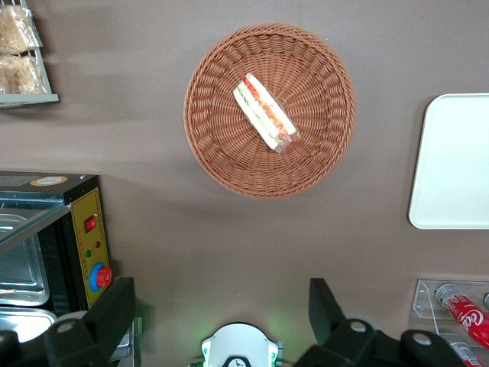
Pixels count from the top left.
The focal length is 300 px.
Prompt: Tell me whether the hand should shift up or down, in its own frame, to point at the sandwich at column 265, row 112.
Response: up

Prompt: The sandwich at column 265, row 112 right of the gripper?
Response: Yes.

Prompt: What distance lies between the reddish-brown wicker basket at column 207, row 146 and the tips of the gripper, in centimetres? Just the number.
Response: 41.7

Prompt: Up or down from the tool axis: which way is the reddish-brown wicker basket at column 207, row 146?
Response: up

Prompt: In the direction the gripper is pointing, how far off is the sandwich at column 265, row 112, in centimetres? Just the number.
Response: 32.8

